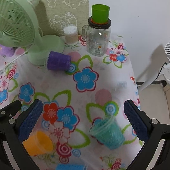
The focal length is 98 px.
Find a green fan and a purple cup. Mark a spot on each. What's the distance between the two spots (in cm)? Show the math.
Green fan: pixel (9, 26), depth ≈ 15.4 cm
Purple cup: pixel (58, 62), depth ≈ 30.5 cm
Offset across the image ≈ 11.5 cm
Depth offset = 30.5 - 15.4 = 15.1 cm
Straight-line distance = sqrt(offset across the image^2 + depth offset^2) = sqrt(11.5^2 + 15.1^2) = 19.0 cm
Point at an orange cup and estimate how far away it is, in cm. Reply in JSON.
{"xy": [39, 142], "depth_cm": 18.9}
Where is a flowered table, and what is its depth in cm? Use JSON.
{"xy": [115, 81], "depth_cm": 32.0}
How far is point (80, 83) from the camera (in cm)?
32.3
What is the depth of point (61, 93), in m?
0.308
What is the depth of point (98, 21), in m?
0.255
